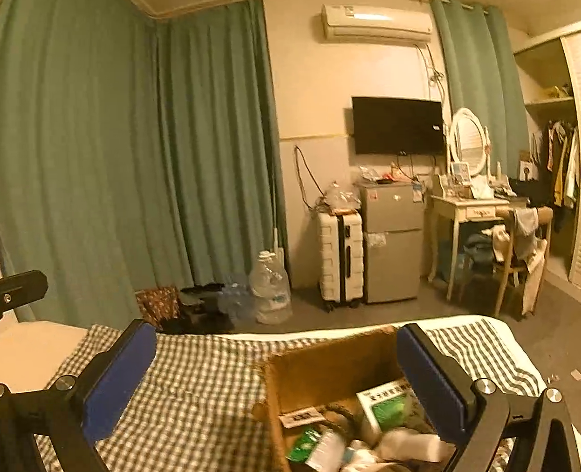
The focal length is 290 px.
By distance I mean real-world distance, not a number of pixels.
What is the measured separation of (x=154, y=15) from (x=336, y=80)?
5.405 ft

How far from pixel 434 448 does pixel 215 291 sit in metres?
2.21

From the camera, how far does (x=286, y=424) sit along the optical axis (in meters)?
0.40

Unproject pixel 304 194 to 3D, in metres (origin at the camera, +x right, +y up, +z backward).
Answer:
(0.103, 0.305, -2.089)

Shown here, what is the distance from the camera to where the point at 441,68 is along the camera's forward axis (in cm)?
179.3

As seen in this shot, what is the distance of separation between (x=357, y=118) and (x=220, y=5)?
58.64 inches

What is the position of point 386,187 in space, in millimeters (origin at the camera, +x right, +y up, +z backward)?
(589, 298, -1692)

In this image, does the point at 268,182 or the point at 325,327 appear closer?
the point at 325,327

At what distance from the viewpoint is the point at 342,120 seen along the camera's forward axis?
1942 millimetres

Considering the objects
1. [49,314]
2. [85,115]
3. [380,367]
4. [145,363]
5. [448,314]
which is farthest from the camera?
[448,314]

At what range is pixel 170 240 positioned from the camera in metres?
2.11

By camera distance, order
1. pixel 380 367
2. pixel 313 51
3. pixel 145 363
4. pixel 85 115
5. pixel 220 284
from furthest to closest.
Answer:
pixel 220 284
pixel 313 51
pixel 85 115
pixel 380 367
pixel 145 363

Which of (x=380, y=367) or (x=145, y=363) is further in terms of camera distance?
(x=380, y=367)

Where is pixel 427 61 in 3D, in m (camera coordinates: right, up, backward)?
(1.099, 1.377, -1.790)

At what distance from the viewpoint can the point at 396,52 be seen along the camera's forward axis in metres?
1.79

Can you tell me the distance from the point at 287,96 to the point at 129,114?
1120 mm

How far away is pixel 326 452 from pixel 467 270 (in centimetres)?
178.6

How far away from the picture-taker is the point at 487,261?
1.36m

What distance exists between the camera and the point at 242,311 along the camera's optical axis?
176.0 centimetres

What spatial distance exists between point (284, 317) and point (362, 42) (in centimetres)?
206.8

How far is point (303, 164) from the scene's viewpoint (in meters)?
2.04

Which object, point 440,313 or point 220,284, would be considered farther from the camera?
point 220,284

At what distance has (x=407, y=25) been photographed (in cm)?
158.4
